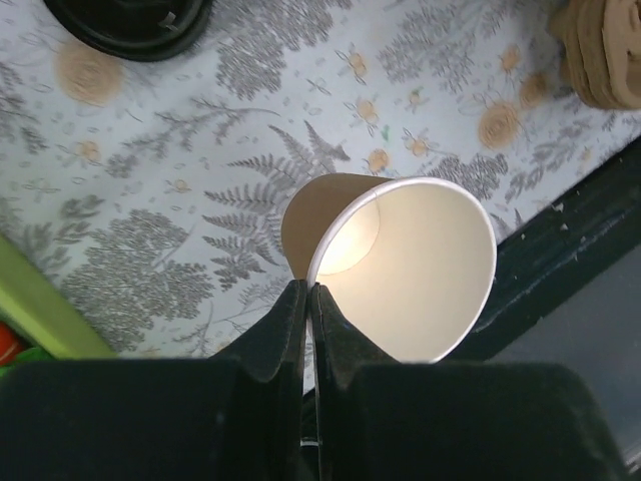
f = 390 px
Prompt: The lidless tan paper cup @ (402, 251): still ahead of the fingertips after they advance 2.1 cm in the direction they face? (Y/N)
Response: Y

Prompt: Gripper needs to go left or right to reach the lidless tan paper cup @ (402, 251)?
Response: right

